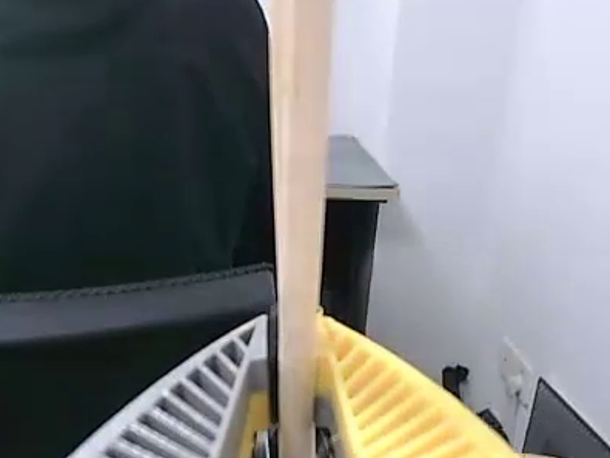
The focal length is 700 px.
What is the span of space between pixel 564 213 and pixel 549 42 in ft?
1.142

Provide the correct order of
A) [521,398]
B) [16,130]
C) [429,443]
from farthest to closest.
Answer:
[521,398], [16,130], [429,443]

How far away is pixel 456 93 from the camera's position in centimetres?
160.0

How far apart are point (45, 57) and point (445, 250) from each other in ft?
4.377

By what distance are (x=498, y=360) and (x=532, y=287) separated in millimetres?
256

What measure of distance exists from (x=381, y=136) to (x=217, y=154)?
115.2cm

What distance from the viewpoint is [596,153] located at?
4.080 ft

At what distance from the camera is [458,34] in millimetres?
1565

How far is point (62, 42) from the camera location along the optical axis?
0.488m

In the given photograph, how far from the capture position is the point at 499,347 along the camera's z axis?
1623 millimetres

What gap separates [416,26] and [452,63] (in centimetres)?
11.6

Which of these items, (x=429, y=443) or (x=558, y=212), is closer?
(x=429, y=443)

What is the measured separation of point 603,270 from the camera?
1.231m

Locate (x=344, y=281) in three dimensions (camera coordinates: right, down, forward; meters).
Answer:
(0.091, 0.121, 1.609)

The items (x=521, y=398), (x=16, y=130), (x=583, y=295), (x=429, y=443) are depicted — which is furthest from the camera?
(x=521, y=398)

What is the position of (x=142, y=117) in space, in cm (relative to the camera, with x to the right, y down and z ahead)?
(-11.8, -8.1, 51.6)

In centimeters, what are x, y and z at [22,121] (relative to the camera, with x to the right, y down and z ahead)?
(-19.0, -7.3, 48.2)

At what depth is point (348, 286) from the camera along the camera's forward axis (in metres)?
1.606

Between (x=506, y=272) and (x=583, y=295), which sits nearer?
(x=583, y=295)

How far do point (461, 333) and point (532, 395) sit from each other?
11.35 inches

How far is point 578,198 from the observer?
1.300 m

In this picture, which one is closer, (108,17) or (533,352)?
(108,17)

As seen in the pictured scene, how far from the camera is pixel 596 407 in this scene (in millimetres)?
1262
